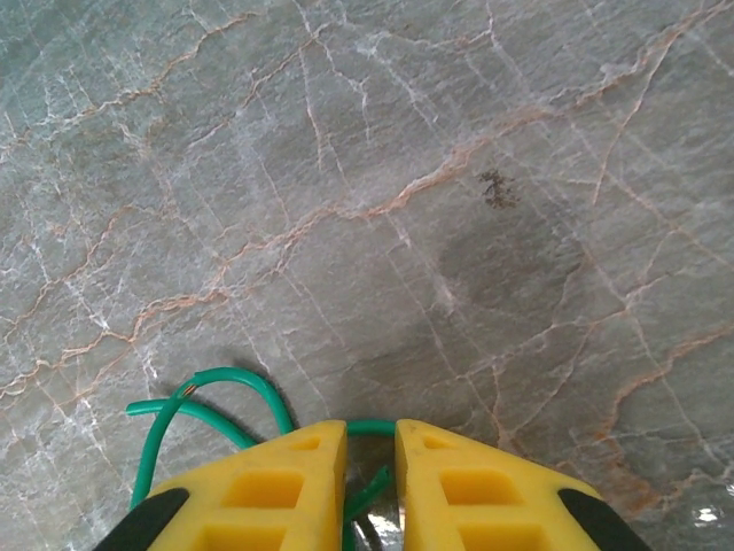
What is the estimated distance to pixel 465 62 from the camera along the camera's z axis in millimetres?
89

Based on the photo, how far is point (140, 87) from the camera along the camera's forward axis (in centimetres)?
11.1

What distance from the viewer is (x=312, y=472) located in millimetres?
69

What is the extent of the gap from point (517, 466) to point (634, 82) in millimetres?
70

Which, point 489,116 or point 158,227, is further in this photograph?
point 158,227

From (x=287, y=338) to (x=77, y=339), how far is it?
0.062 metres

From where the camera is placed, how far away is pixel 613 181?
82 mm

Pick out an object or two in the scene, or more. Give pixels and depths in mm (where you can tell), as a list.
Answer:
- grey marbled table (459,172): 90 mm
- thin green cable (216,379)

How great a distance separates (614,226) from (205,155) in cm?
9.0

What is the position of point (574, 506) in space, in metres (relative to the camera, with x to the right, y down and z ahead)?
(0.027, 0.031, 0.060)

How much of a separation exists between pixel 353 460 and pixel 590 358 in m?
0.053

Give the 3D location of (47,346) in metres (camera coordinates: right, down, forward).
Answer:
(-0.089, 0.020, 0.122)

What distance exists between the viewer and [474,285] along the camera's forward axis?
0.090m

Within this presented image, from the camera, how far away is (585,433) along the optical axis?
85mm

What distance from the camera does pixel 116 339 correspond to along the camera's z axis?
0.115 metres

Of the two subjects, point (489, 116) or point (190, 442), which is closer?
point (489, 116)

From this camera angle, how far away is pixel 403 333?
0.094 meters
